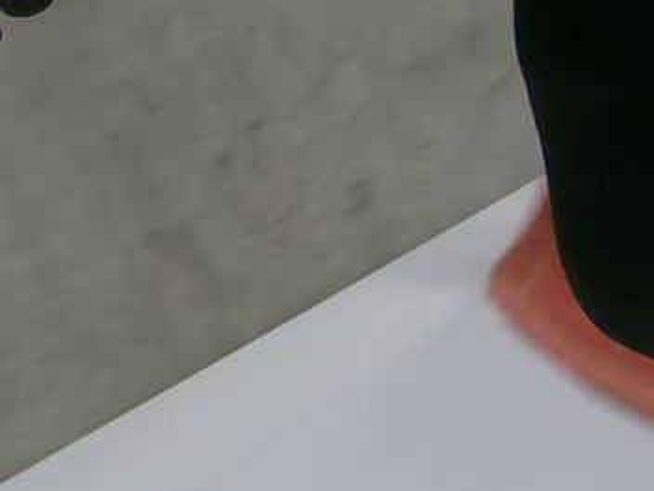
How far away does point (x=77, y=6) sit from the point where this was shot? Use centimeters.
Approximately 52.8 cm.
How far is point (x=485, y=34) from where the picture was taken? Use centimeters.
The camera is 74.4 cm from point (x=485, y=34).
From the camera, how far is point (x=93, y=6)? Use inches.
Somewhere near 21.1 in.
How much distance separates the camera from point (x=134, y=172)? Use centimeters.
Roughly 56.1 cm from the viewpoint.
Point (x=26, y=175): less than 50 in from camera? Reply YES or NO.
YES
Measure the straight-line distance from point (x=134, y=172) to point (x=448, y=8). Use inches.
Roughly 13.9 in.
